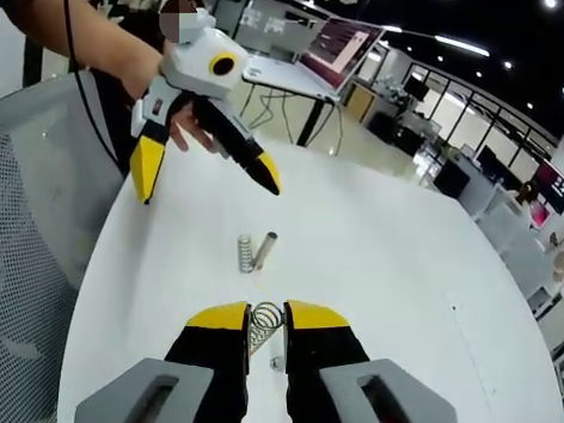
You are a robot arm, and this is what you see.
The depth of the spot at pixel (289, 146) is 65 cm.
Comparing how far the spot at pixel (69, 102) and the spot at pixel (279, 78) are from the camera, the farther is the spot at pixel (279, 78).
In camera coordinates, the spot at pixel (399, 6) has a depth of 351 cm.
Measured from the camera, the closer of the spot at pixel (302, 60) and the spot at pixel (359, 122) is the spot at pixel (302, 60).
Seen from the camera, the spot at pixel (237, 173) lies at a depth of 46 cm.
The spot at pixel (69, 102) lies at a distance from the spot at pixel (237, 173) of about 31 cm.
